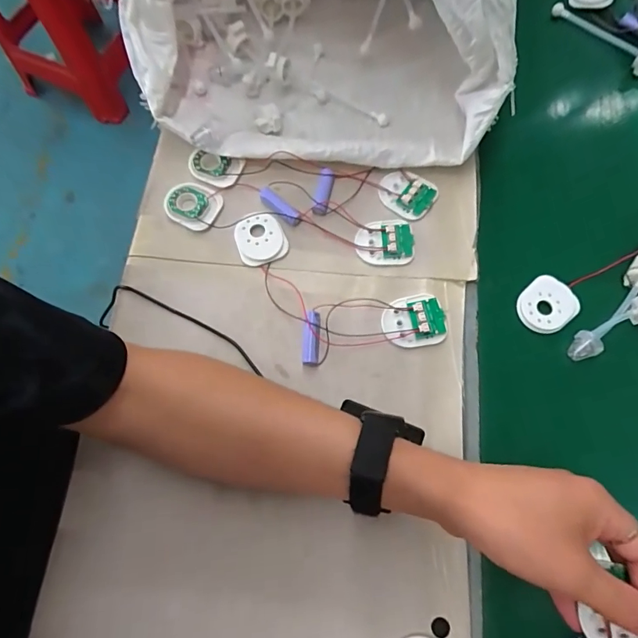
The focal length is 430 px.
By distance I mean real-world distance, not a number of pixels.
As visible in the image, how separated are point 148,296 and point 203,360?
0.139 meters

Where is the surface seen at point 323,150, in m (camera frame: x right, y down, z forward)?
(0.005, -0.172, 0.440)

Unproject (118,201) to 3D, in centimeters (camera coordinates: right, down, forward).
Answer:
(-68.3, -40.0, 147.2)

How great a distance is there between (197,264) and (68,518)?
248 millimetres

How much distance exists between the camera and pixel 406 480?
0.262 m

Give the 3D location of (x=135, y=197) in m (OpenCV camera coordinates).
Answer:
(-0.632, -0.419, 1.483)

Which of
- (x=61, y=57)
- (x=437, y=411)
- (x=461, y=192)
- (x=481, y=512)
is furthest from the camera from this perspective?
(x=61, y=57)

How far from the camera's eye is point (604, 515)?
0.823ft

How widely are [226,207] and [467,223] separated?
25.1cm

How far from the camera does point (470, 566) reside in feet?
1.112

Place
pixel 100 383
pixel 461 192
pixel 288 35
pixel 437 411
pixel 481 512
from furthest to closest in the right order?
pixel 288 35, pixel 461 192, pixel 437 411, pixel 100 383, pixel 481 512

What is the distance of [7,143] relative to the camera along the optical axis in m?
1.593

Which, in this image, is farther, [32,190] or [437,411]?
[32,190]

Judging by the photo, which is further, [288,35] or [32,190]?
[32,190]

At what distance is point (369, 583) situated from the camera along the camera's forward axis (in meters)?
0.340

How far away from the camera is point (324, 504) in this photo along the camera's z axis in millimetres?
356

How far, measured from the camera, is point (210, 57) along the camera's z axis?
0.527m

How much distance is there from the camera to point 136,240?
43.9 cm

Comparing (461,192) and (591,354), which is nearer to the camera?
(591,354)

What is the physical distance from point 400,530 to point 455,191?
32.7 centimetres

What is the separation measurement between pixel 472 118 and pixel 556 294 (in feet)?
0.624

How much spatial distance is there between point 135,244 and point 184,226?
0.053m

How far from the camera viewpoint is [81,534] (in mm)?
350
